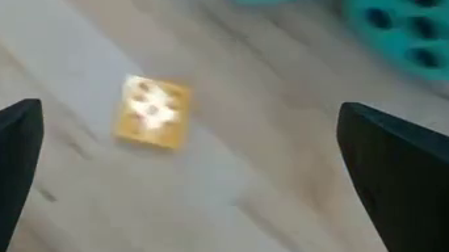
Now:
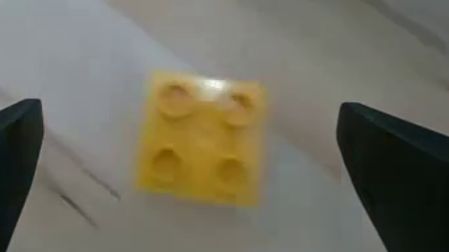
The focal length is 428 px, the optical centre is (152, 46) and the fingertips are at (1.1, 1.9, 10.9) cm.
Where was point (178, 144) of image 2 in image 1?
[141, 113]
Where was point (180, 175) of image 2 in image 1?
[141, 129]
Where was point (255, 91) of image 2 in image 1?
[185, 90]
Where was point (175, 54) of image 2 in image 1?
[139, 67]
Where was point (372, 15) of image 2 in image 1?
[252, 58]
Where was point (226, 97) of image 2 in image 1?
[169, 92]
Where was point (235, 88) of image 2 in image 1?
[174, 87]
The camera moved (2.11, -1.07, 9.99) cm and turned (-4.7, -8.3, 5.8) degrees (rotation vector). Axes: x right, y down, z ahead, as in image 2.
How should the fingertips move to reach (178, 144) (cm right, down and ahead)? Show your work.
Match in image 1: (141, 113)
Lens distortion: small
Without the rotation = (141, 113) rotated by (4.7, 8.3, -5.8) degrees = (208, 75)
Parallax in y = 75 - 144 = -69 px
Pixels from centre = 75 - 46 = 29 px
Depth = (focal length * move down - pixels from centre * move ahead) / parallax = (428 * (-1.07) - 29 * 9.99) / (-69) = (-457.96 - 289.71) / (-69) = -747.67 / (-69) = 10.8 cm
Right of the camera = (x - centre x) * depth / focal length = (178 - 152) * 10.8 / 428 = 0.7 cm
Down from the camera = (y - centre y) * depth / focal length = (144 - 46) * 10.8 / 428 = 2.5 cm
Offset = (right, down, depth) - fingertips = (0.7, 2.5, 10.8) - (1.1, 1.9, 10.9) = (-0.4, 0.6, -0.1) cm
Would closing now pinch that exact spot? yes
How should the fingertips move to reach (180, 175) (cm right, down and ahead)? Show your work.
Match in image 1: (141, 129)
Lens distortion: small
Without the rotation = (141, 129) rotated by (4.7, 8.3, -5.8) degrees = (210, 91)
Parallax in y = 91 - 175 = -84 px
Pixels from centre = 91 - 46 = 45 px
Depth = (focal length * move down - pixels from centre * move ahead) / parallax = (428 * (-1.07) - 45 * 9.99) / (-84) = (-457.96 - 449.55) / (-84) = -907.51 / (-84) = 10.8 cm
Right of the camera = (x - centre x) * depth / focal length = (180 - 152) * 10.8 / 428 = 0.7 cm
Down from the camera = (y - centre y) * depth / focal length = (175 - 46) * 10.8 / 428 = 3.3 cm
Offset = (right, down, depth) - fingertips = (0.7, 3.3, 10.8) - (1.1, 1.9, 10.9) = (-0.4, 1.4, -0.1) cm
Would closing now pinch that exact spot? maybe
